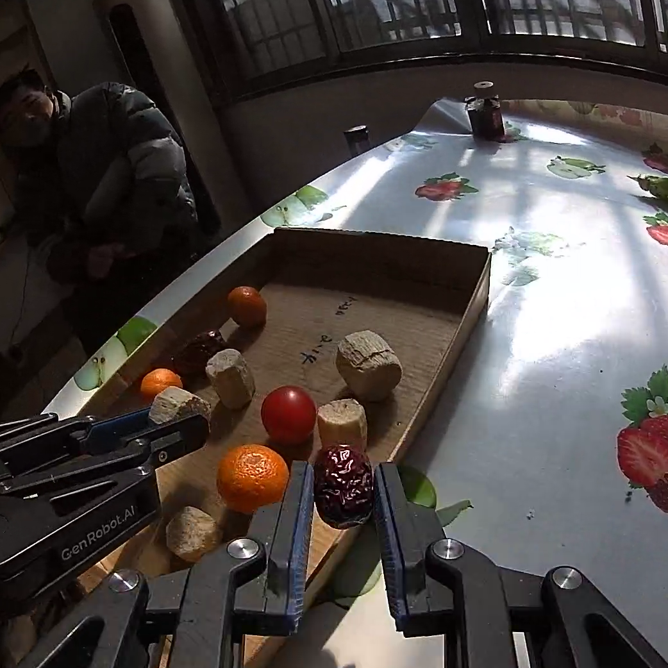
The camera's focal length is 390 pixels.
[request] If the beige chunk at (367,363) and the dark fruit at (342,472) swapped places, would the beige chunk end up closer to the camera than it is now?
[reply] Yes.
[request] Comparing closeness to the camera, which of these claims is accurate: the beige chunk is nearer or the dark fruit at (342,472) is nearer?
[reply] The dark fruit is nearer.
